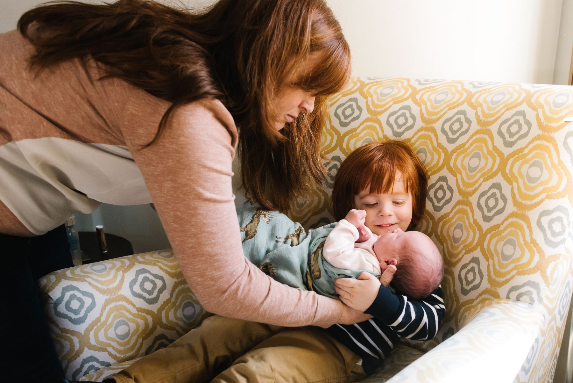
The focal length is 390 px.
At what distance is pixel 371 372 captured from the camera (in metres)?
0.86

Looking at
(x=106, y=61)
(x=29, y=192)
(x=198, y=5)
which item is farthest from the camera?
(x=198, y=5)

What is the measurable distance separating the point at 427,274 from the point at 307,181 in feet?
1.22

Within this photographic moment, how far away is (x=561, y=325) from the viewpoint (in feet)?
2.67

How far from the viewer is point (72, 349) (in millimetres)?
828

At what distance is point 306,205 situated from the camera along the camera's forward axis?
113cm

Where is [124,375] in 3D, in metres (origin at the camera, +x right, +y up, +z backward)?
(-0.30, -0.35, -0.74)

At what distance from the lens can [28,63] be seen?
1.96 ft

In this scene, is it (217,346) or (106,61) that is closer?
(106,61)

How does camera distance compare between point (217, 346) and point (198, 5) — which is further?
point (198, 5)

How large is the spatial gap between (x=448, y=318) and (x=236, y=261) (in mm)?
559

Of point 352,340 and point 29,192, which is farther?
point 352,340

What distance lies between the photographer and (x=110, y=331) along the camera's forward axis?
859 millimetres

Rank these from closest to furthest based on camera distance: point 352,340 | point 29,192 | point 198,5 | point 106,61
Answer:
point 106,61
point 29,192
point 352,340
point 198,5

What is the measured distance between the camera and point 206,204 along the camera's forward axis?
55 centimetres

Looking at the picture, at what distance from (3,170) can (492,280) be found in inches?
36.4

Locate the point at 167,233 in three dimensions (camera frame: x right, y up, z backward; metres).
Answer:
(-0.18, -0.06, -0.58)

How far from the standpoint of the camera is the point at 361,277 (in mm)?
827

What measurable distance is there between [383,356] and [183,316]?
480 mm

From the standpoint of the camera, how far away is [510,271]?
0.77m

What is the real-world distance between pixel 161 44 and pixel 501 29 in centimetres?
115

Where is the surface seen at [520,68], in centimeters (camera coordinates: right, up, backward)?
(79, 41, -131)

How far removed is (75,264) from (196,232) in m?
0.93
